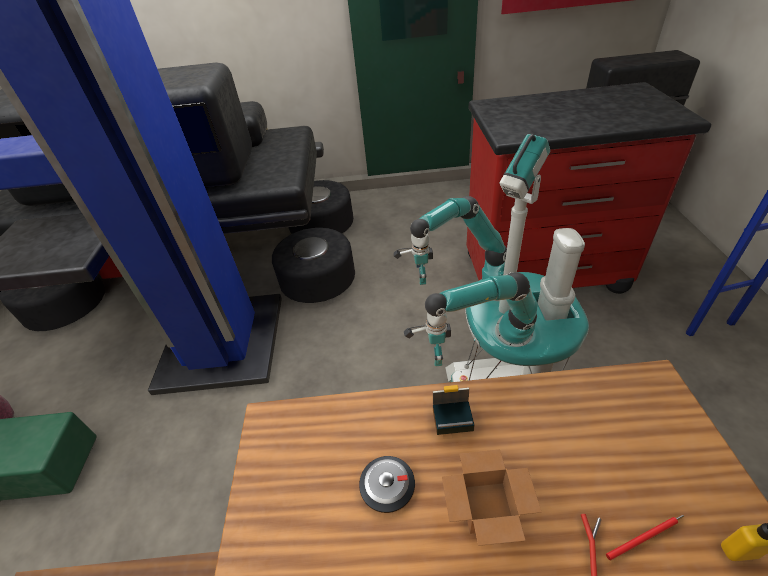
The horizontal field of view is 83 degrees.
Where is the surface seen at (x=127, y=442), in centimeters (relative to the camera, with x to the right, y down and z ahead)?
(-151.8, 91.4, 257.7)

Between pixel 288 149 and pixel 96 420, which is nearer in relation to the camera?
pixel 96 420

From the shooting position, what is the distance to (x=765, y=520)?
1.25m

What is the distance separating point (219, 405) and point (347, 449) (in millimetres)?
1517

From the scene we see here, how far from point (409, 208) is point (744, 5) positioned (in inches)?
109.79

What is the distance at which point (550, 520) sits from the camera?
1.29m

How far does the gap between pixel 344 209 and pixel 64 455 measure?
101.89 inches

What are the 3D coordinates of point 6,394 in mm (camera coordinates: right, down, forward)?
(-2529, 713, 2916)

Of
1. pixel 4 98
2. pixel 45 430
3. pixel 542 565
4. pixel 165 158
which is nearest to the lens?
pixel 542 565

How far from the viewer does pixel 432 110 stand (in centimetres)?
409.3

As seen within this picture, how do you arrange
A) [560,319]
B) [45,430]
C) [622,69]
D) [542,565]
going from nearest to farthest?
[542,565], [560,319], [45,430], [622,69]

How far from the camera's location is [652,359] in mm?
2712

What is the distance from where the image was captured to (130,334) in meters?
3.24

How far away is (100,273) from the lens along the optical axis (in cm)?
357.8

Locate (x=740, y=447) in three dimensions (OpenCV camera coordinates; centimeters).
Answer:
(185.8, 83.1, 226.8)

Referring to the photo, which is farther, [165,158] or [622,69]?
[622,69]

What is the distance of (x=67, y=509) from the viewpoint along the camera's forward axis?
231.0 cm

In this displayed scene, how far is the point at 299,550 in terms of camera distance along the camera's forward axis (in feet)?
4.22

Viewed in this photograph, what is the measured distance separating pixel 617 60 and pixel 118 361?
13.583 ft

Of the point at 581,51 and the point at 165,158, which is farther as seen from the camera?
the point at 581,51

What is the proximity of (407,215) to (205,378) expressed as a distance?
2285 mm

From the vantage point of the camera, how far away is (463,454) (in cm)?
135.6

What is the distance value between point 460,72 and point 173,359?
130.14 inches
